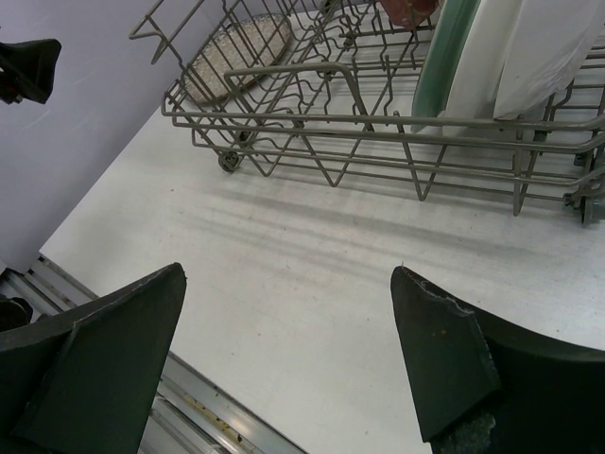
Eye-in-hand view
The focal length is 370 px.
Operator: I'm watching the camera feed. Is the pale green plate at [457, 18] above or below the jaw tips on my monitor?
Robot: above
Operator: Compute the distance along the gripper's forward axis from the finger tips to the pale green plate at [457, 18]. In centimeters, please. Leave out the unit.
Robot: 21.6
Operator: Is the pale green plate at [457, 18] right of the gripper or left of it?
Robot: right
